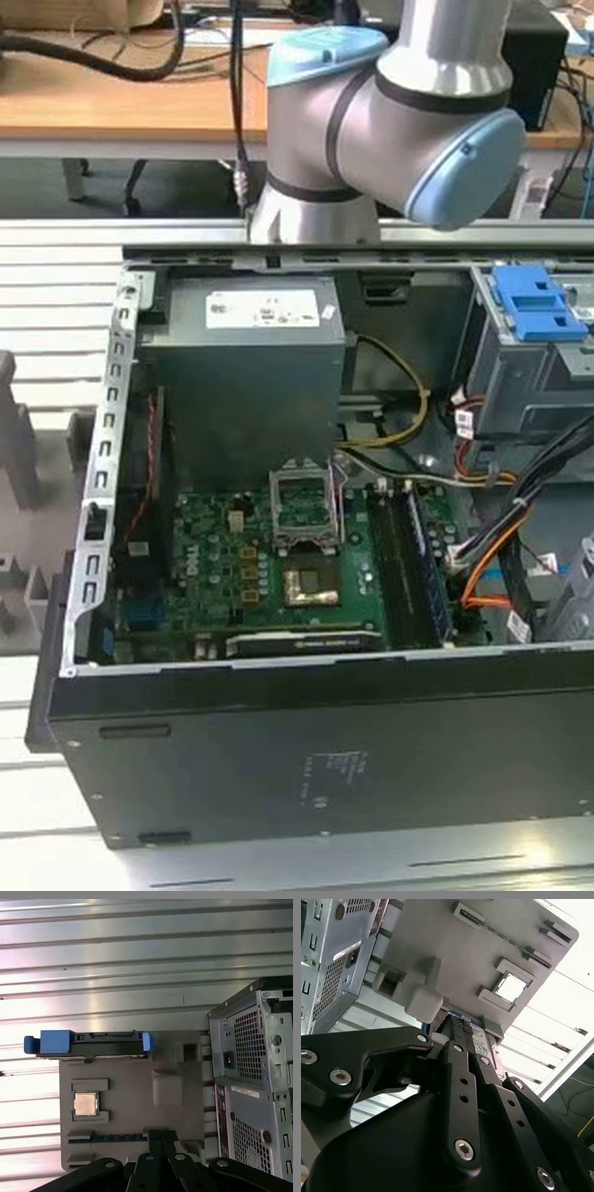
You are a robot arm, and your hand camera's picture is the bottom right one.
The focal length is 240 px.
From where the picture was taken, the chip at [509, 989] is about 343 mm away.
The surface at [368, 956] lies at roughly 331 mm from the camera.
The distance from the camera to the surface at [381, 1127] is 66 mm.
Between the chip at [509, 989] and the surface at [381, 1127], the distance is 313 mm.
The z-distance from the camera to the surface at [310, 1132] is 62 mm.
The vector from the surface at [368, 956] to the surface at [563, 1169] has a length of 332 mm.
